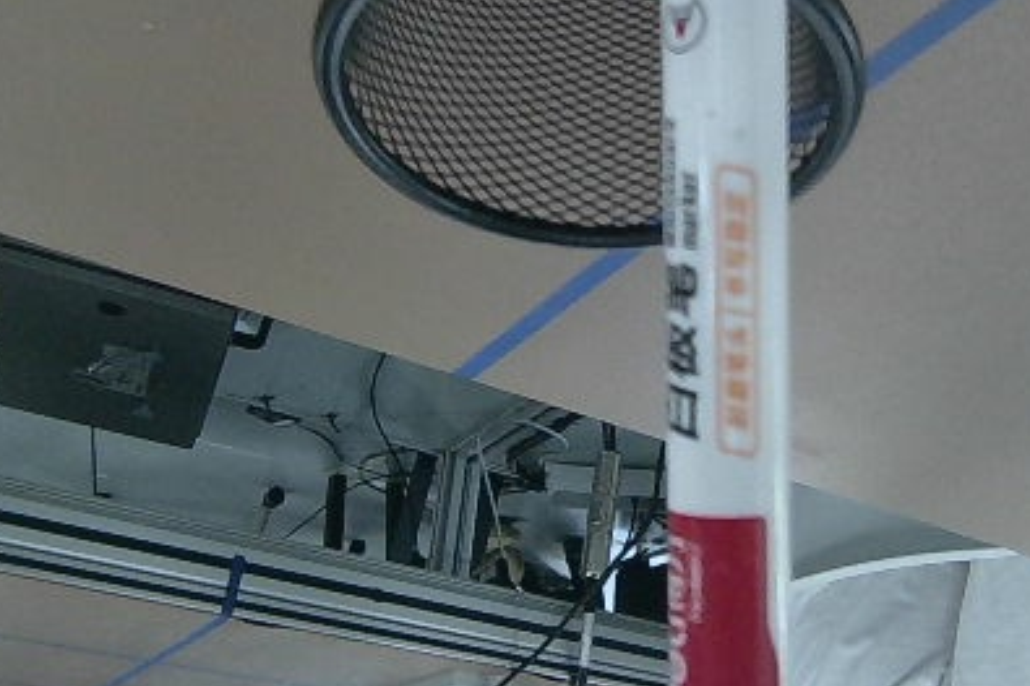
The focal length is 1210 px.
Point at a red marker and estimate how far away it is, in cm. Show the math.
Pixel: (715, 371)
Edge pixels: (669, 381), (789, 380)
Size in the image = sqrt((789 - 669)**2 + (381 - 380)**2) = 120 px
Actual size ~ 1.3 cm
Distance = focal length * actual size / size in the image = 1210 * 1.3 / 120 = 13.1 cm
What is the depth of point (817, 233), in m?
0.45
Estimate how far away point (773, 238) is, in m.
0.13
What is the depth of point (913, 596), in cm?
111.7
